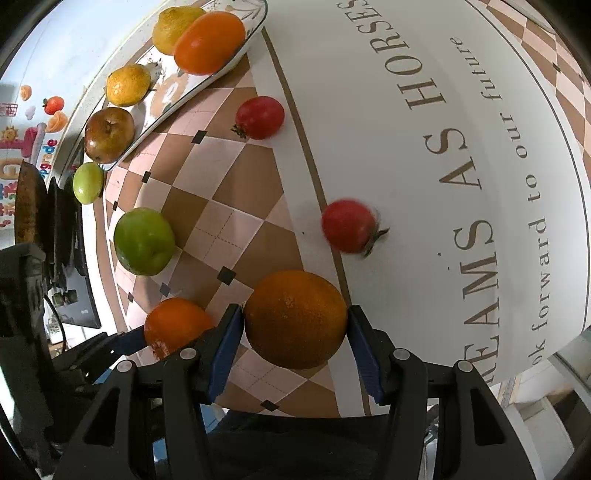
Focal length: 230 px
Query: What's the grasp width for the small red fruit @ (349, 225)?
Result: 3.5 centimeters, roughly.
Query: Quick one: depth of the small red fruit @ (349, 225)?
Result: Somewhere near 11.8 centimeters.
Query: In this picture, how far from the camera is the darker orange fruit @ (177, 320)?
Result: Roughly 14.2 centimeters.
